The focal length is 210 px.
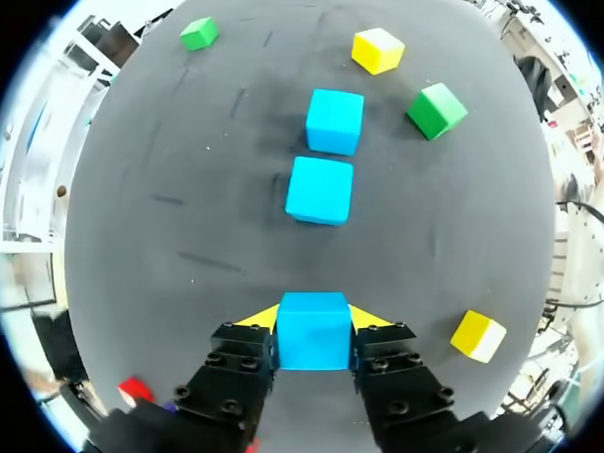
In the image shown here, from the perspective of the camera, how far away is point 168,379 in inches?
5.14

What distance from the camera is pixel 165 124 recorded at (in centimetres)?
14.6

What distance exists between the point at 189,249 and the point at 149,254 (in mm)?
47

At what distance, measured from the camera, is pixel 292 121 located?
13.6 cm

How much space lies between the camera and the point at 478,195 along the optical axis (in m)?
0.12

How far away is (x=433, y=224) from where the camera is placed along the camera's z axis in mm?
123

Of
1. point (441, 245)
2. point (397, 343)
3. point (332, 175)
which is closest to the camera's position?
point (397, 343)

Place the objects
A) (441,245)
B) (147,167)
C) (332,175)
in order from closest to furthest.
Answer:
(332,175) < (441,245) < (147,167)

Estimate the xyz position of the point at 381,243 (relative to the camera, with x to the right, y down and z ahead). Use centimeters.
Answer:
(5.1, 1.1, 12.6)

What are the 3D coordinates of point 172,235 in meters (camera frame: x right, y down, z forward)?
(-0.099, 0.007, 0.138)

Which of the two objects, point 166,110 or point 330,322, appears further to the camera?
point 166,110

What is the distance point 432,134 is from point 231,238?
16.0 centimetres

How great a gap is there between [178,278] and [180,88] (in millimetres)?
179

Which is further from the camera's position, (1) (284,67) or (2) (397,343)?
(1) (284,67)

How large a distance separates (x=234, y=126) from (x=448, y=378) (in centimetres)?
27.6

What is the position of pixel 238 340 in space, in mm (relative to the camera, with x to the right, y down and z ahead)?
(-23, 40, 64)

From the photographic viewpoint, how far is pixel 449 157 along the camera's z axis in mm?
125

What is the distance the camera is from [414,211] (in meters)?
0.12

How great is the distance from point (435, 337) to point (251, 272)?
0.473ft

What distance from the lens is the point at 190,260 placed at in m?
0.14

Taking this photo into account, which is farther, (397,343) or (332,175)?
(332,175)

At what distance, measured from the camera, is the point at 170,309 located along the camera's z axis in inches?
5.28

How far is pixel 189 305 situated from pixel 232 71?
201 millimetres
